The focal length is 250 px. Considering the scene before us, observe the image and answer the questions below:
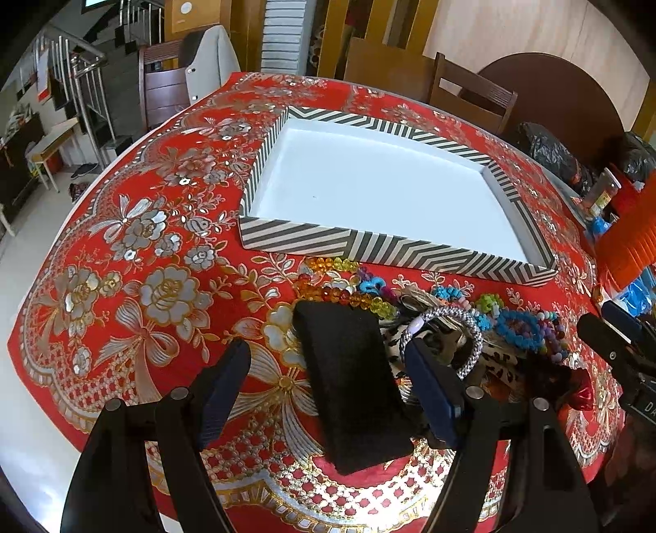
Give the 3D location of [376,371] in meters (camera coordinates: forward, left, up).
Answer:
(0.128, -0.026, -0.052)

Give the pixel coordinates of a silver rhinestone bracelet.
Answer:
(446, 328)

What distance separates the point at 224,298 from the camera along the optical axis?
0.167 meters

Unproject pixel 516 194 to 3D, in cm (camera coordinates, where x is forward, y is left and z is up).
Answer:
(26.9, -26.4, 11.4)

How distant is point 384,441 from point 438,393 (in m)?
0.057

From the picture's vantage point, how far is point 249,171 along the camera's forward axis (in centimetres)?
24.8

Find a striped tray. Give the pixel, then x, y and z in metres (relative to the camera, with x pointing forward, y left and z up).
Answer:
[295, 242], at (0.177, 0.023, 0.023)

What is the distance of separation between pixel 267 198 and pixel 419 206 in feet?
0.516

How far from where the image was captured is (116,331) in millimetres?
136

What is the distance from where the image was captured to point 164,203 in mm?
209

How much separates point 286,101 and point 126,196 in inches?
12.85

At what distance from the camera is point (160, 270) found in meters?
0.169

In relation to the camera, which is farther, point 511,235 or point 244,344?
point 511,235

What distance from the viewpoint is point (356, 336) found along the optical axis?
13.7 cm

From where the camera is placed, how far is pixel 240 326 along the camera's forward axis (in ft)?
0.520

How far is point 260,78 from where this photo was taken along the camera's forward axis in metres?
0.453

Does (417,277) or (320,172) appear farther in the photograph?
(320,172)

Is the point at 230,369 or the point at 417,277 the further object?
the point at 417,277

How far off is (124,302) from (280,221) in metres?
0.141
